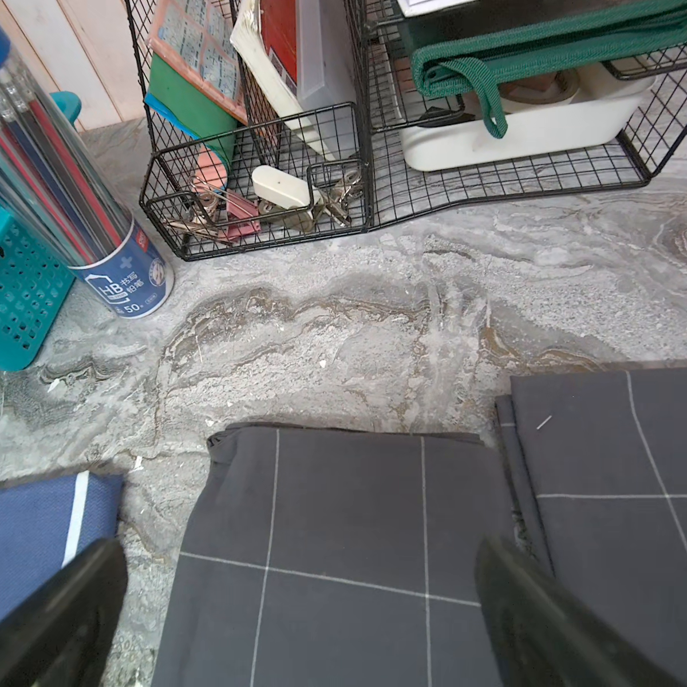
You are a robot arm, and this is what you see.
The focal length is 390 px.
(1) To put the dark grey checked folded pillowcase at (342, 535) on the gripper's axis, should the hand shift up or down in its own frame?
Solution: Down
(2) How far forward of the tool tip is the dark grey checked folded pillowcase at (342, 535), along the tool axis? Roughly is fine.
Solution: About 4in
